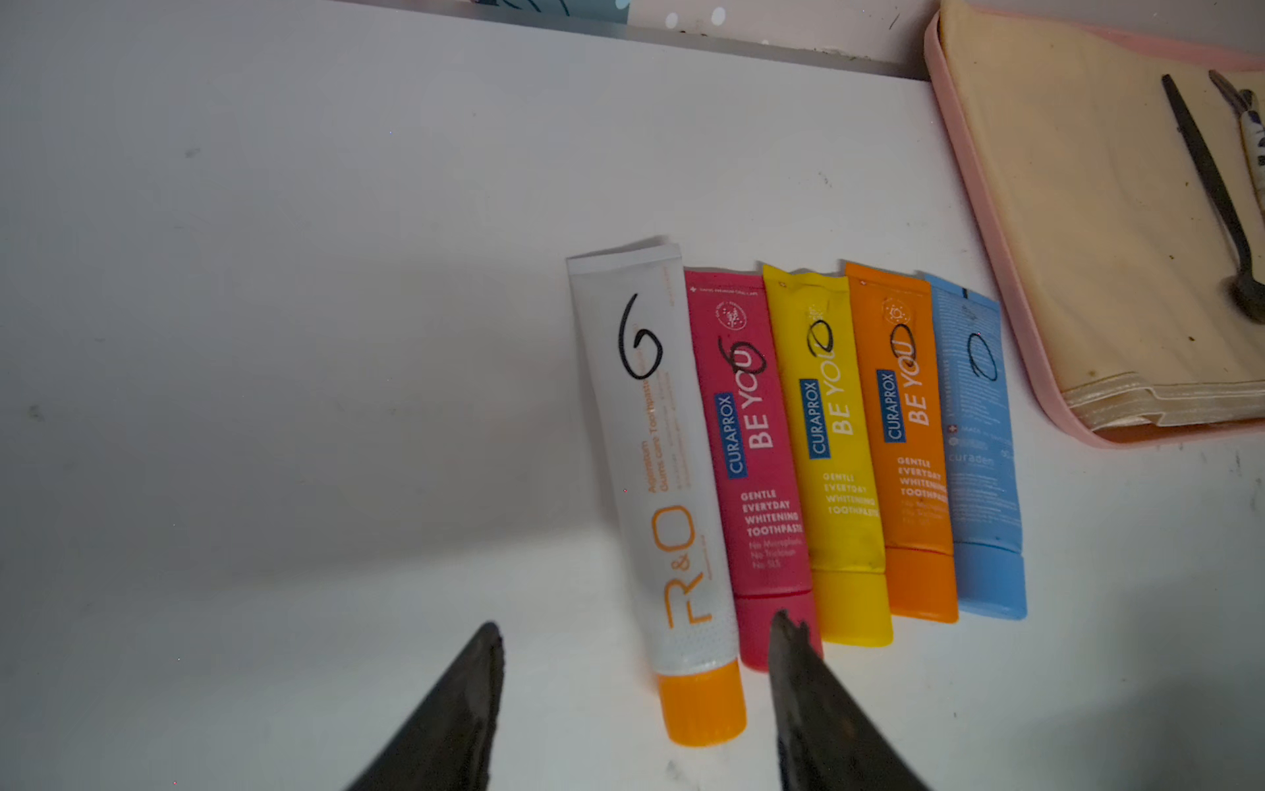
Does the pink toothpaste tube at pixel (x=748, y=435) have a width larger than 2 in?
no

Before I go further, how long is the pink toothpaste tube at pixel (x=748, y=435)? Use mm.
133 mm

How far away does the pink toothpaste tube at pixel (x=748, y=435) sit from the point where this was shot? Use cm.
17.0 cm

